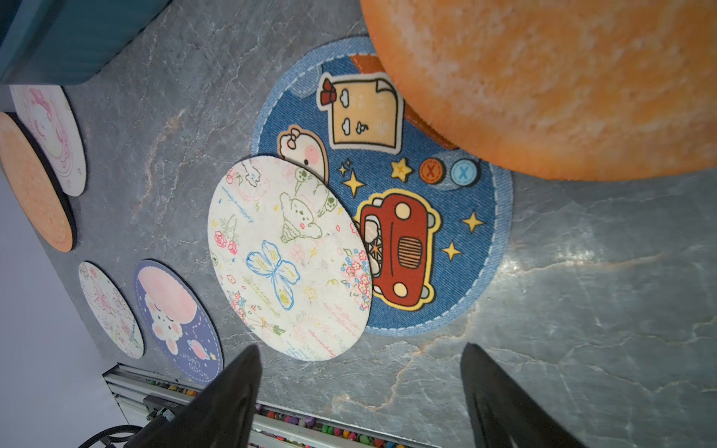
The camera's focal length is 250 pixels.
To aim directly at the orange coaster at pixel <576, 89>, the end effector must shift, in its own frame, up.
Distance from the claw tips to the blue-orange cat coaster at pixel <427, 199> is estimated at 9 cm.
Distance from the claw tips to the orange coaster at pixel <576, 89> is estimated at 13 cm.
